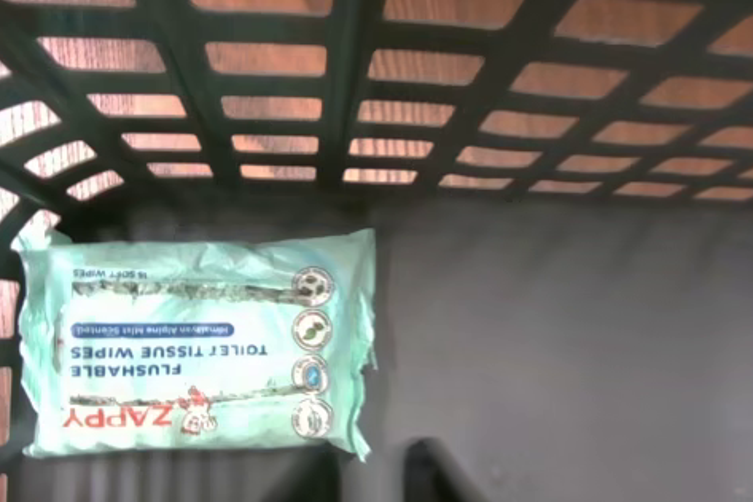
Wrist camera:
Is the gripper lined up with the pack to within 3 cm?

no

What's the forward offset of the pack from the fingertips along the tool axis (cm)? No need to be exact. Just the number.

7

